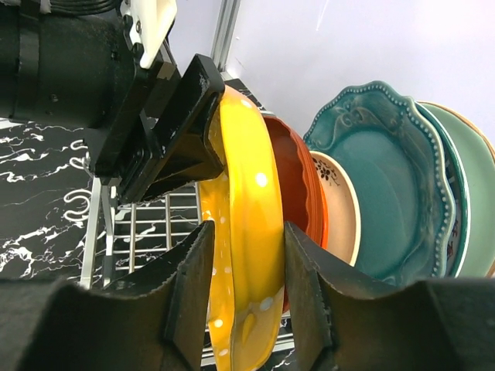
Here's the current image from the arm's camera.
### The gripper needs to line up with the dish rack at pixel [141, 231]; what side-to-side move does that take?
Left: 174 mm

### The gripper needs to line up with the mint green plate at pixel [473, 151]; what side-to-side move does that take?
Right: 155 mm

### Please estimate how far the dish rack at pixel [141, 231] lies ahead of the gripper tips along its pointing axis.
About 183 mm

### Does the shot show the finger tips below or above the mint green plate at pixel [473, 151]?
Below

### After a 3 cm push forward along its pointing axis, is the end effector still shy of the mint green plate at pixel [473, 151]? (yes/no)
Yes

